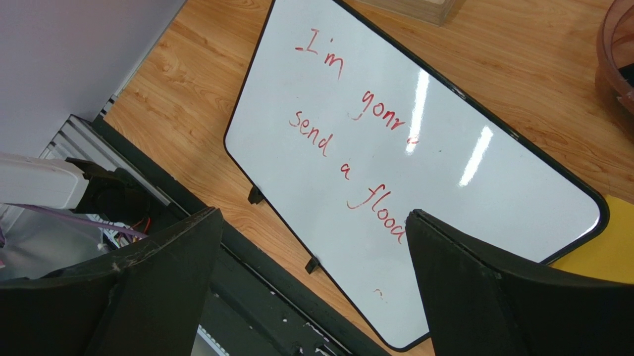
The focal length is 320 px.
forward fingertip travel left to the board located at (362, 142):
0.185 meters
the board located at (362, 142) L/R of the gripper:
right
